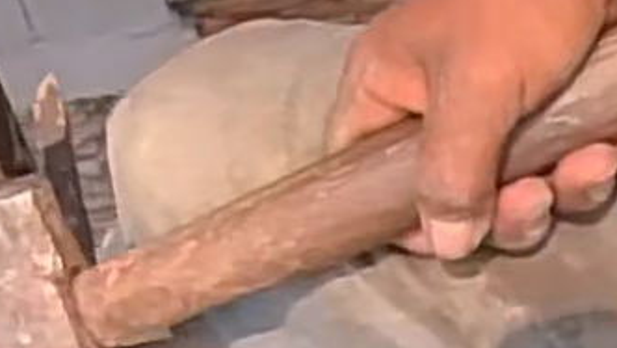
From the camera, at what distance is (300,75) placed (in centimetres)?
48.6

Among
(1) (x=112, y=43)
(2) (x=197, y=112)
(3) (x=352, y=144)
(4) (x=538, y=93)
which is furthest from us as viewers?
(1) (x=112, y=43)

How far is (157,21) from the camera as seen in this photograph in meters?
2.038

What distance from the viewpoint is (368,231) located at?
433mm

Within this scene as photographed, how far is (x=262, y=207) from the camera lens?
0.442 meters

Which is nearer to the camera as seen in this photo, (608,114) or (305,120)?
(608,114)

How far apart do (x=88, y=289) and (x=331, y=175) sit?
9.1 centimetres

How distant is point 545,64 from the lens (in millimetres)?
393

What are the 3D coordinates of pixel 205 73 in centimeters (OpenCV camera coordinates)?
(-3.6, -3.5, 49.1)

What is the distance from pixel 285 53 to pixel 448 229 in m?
0.115

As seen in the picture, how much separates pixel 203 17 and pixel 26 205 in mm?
1603

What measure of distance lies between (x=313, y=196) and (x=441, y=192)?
0.049m

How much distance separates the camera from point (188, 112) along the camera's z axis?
0.488 metres

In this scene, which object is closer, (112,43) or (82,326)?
(82,326)

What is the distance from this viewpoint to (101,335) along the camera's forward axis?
17.99 inches

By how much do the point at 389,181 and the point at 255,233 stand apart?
4.7cm

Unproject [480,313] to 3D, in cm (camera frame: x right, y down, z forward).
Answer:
(5.6, 4.6, 45.0)

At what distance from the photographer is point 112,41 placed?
2045 mm

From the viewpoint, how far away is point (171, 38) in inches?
82.61

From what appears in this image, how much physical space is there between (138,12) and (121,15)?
0.025m

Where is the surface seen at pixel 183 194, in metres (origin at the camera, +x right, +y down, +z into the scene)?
(-0.044, 0.007, 0.486)

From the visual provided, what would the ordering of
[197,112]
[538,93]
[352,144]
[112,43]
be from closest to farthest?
[538,93]
[352,144]
[197,112]
[112,43]

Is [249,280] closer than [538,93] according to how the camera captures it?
No
